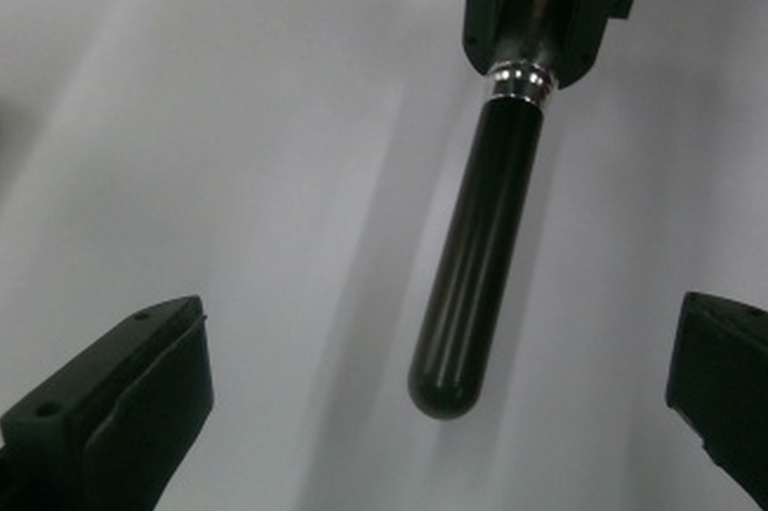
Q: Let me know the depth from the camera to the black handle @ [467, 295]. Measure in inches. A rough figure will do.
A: 4 inches
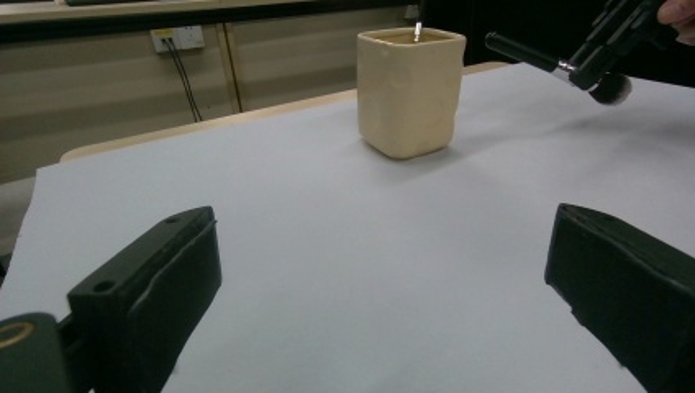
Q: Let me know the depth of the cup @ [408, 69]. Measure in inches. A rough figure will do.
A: 12 inches
